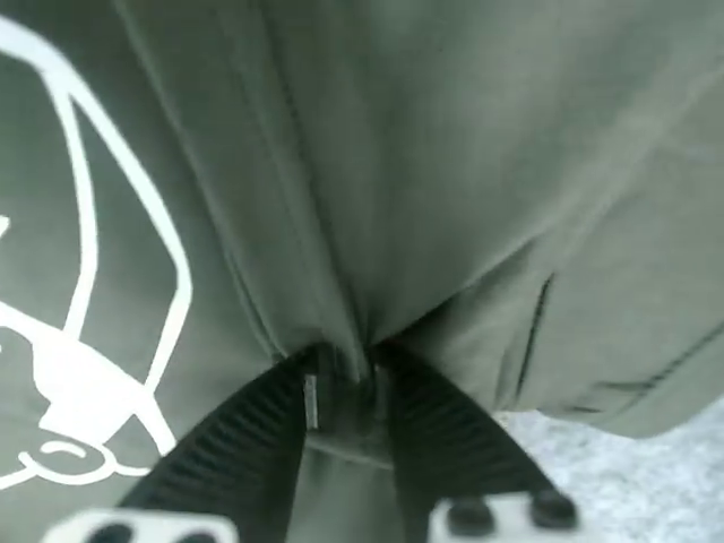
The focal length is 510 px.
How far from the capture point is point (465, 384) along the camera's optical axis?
0.401 feet

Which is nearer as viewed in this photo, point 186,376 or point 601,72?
point 601,72

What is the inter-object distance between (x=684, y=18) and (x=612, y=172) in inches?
1.11

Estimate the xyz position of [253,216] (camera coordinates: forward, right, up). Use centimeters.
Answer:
(10.5, -2.2, 1.1)

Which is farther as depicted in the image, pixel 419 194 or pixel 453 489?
pixel 419 194

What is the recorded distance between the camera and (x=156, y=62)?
0.088m

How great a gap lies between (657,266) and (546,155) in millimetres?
40

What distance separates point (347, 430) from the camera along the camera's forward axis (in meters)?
0.130

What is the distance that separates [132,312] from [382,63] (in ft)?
0.245

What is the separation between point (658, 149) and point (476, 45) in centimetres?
4.4

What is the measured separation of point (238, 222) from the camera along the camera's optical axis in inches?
4.13

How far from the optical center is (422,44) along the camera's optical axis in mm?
89

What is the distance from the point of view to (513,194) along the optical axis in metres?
0.102

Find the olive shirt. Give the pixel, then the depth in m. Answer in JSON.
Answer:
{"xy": [453, 170], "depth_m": 0.101}

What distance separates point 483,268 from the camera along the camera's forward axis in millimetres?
110

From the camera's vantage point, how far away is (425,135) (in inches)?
3.85

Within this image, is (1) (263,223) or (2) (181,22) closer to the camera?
(2) (181,22)

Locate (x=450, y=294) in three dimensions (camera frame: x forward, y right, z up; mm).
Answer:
(114, 20, -5)
